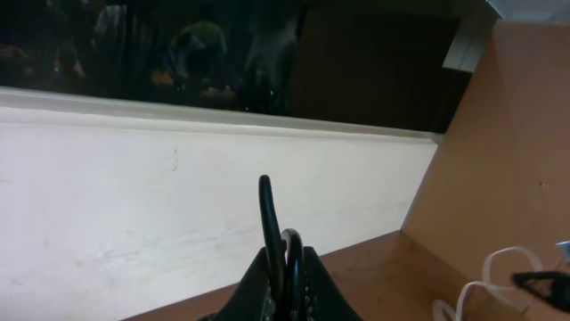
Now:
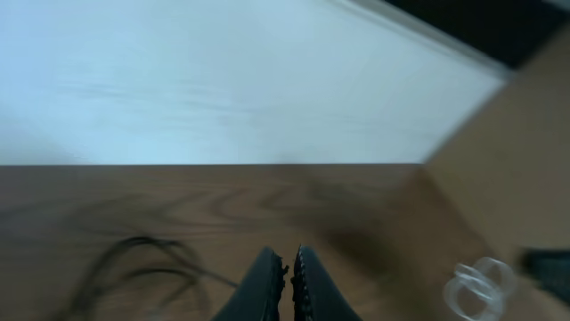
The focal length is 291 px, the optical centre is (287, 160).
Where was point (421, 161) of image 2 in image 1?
[401, 227]
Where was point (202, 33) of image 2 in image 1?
[193, 188]
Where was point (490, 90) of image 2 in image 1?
[433, 156]
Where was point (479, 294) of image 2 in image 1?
out of view
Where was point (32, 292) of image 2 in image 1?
out of view
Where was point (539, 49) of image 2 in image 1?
[454, 117]
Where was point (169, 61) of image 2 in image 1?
[170, 217]
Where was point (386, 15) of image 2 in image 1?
[330, 132]
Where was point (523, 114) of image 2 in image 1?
[466, 167]
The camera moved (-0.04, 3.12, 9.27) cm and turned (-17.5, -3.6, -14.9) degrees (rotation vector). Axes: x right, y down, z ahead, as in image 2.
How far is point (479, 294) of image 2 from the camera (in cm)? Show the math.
Match in image 1: out of view, so can't triangulate
Depth by eye ≈ 67.8 cm
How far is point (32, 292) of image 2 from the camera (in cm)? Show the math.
Match in image 1: out of view, so can't triangulate
Depth by eye ≈ 32.0 cm
